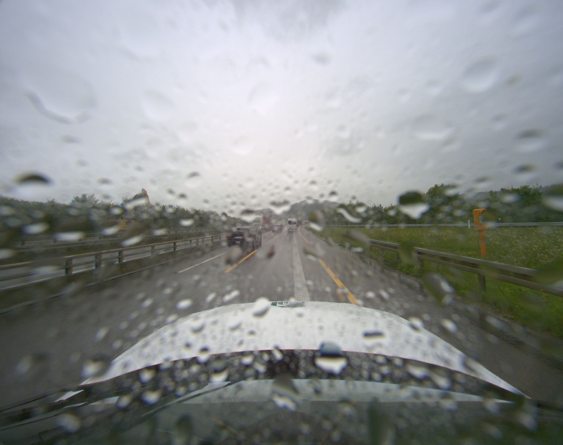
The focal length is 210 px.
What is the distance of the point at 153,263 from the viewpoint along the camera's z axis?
788 centimetres

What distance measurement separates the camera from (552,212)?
22649mm

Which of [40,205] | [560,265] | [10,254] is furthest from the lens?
[40,205]

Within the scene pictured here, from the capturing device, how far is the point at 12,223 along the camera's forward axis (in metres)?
27.5

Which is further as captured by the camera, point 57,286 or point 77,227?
point 77,227

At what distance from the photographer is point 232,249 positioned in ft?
42.5

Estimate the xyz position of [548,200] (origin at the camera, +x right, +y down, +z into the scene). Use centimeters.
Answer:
(2902, -232, 2324)

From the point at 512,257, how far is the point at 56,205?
5478cm

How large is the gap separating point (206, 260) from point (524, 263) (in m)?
11.4

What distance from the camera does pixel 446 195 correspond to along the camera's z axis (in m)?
34.2

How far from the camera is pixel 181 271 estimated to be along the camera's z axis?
708 centimetres

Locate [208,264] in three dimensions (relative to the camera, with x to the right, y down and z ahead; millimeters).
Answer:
(-3009, 1688, 8270)

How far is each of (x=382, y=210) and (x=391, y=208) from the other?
2172mm

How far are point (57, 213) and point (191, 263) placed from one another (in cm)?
4277

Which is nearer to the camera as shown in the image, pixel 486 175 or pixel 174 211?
pixel 486 175

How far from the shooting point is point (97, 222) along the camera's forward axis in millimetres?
40691

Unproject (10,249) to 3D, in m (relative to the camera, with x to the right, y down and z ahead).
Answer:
(-12.35, 1.26, 9.48)

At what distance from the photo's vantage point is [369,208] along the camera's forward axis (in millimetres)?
56755

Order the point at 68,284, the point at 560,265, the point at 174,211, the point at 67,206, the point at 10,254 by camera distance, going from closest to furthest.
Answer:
the point at 68,284 → the point at 560,265 → the point at 10,254 → the point at 67,206 → the point at 174,211

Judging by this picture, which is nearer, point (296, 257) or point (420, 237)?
point (296, 257)

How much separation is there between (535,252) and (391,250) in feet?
14.1

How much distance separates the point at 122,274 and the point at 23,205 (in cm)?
4063

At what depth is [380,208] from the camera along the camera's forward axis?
5172cm
